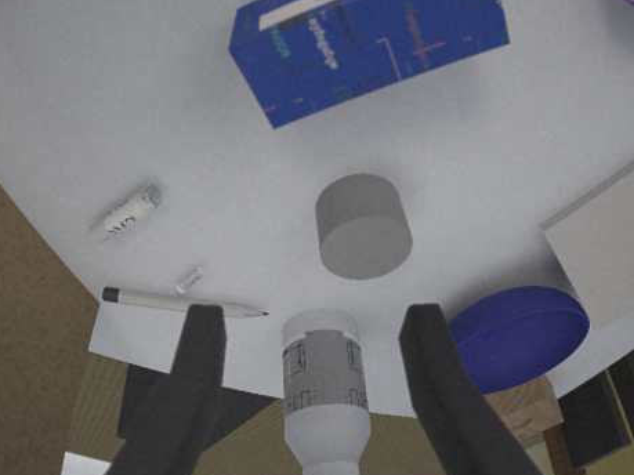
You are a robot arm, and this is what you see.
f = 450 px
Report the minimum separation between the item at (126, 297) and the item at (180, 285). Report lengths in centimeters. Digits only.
1
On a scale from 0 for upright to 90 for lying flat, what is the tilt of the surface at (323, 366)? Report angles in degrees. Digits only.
0
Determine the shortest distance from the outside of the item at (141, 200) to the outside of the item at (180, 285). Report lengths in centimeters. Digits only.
5
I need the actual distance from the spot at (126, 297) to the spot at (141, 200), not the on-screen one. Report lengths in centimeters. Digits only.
8
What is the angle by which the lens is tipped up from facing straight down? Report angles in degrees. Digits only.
47
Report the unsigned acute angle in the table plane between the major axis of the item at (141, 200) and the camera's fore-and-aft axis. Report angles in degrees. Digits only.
62
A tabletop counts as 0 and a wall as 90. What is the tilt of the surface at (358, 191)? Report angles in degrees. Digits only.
90
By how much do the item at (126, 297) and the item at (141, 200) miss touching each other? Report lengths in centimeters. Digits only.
4
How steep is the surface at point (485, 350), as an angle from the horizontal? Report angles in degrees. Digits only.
32
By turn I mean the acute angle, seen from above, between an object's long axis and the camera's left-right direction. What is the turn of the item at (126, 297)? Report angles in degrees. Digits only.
14
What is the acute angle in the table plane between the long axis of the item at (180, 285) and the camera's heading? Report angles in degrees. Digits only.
50
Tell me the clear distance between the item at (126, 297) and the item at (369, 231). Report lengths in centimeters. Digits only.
7
